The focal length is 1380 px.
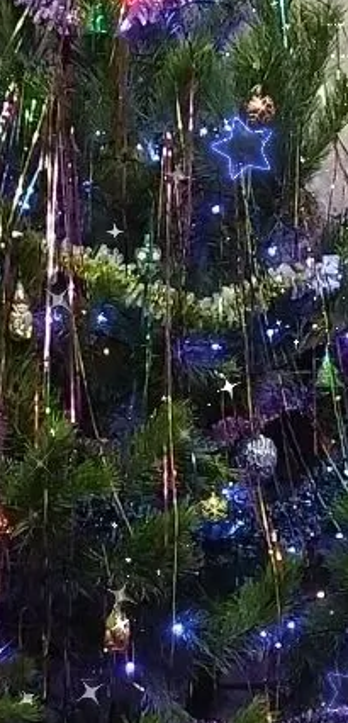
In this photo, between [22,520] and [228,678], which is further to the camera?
[228,678]

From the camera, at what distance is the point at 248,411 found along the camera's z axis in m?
1.80

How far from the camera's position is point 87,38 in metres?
1.80

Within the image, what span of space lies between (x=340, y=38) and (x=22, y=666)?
136 centimetres

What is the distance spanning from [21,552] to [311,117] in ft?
2.19

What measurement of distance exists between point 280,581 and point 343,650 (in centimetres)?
19

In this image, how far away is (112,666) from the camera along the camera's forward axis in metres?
1.77

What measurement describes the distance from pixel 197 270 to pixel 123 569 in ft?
1.40

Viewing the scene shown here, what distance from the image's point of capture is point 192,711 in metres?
1.95

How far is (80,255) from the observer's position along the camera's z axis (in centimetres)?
173

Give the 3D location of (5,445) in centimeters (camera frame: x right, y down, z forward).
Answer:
(-20, 10, 164)

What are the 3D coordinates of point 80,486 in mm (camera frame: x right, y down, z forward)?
(-106, 142, 1571)

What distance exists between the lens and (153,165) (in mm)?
1835

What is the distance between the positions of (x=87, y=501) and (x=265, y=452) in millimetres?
267

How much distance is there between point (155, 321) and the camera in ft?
5.72

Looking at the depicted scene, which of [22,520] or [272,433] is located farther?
[272,433]

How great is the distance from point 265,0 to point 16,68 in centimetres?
34

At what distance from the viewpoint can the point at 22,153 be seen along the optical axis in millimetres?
1791

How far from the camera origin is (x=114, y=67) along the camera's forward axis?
180cm

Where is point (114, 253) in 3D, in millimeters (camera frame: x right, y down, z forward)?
(-76, -139, 1768)
